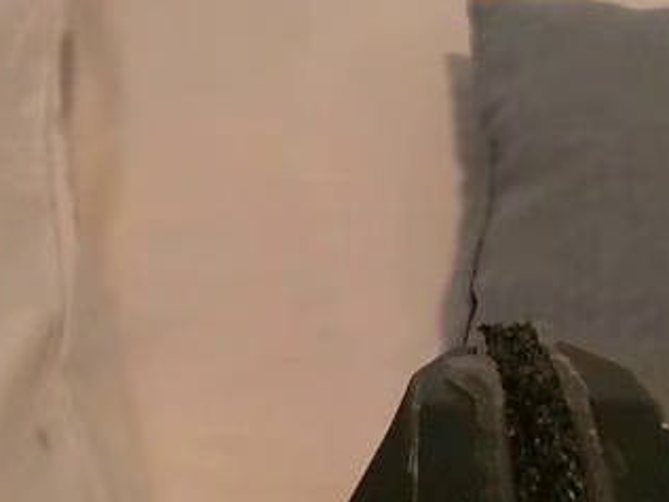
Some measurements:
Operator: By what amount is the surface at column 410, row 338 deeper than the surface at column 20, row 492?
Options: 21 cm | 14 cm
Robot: 14 cm
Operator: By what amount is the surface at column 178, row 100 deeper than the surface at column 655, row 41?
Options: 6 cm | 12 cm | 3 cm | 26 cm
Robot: 12 cm
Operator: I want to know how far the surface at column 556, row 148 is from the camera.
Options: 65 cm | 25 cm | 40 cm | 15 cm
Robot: 40 cm
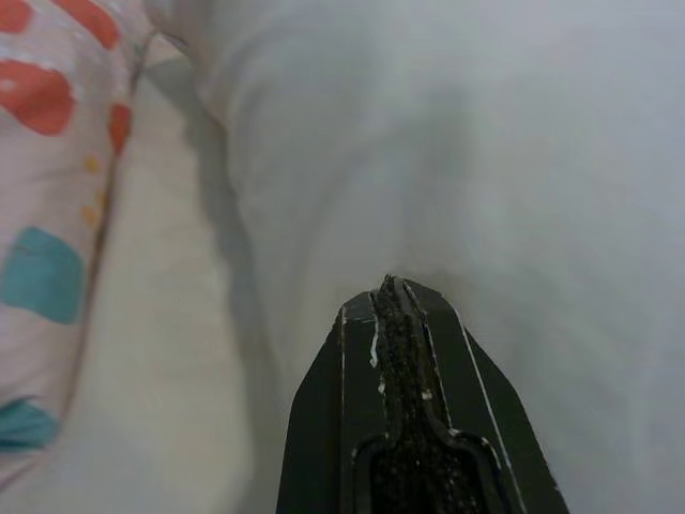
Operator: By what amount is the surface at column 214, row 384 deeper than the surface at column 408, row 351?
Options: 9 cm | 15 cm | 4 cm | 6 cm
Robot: 15 cm
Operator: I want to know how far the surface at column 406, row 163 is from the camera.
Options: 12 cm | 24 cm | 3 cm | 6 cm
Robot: 12 cm
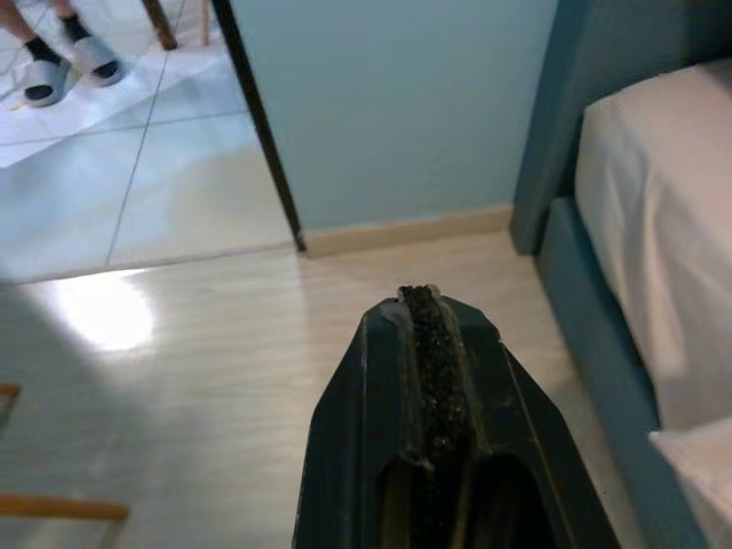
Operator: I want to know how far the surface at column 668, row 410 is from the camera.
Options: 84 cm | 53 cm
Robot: 53 cm
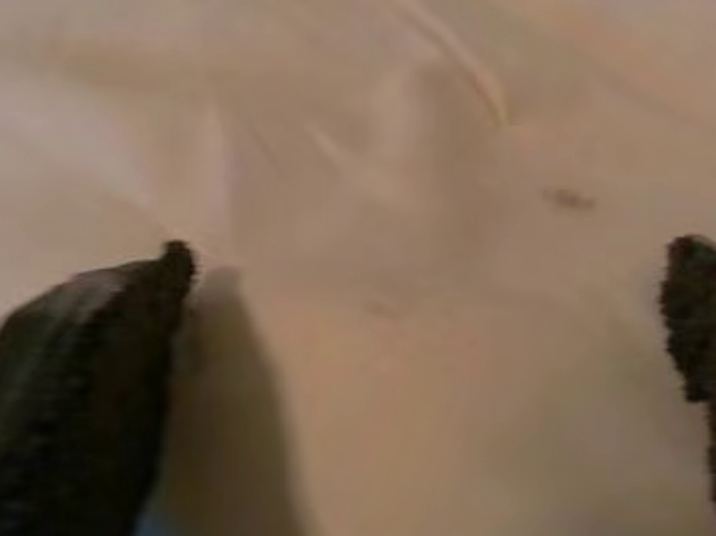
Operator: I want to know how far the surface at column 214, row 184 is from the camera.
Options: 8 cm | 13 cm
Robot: 13 cm
